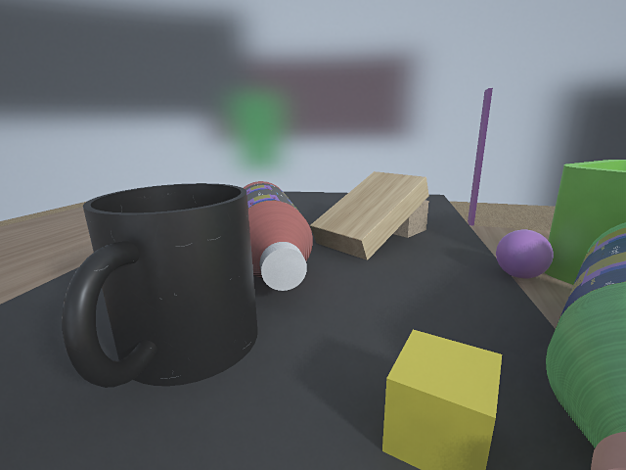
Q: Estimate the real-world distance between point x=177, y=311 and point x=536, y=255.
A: 24.9 cm
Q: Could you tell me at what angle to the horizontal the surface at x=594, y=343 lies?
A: 58 degrees
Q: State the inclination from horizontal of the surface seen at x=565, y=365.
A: 83 degrees
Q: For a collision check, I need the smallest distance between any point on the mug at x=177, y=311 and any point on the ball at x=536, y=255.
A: 19.6 cm
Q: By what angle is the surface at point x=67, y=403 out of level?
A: 0 degrees
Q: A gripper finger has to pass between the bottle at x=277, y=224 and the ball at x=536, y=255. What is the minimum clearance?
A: 15.0 cm
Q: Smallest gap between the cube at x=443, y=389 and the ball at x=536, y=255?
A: 15.1 cm
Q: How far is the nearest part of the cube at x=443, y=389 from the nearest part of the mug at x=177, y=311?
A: 8.5 cm
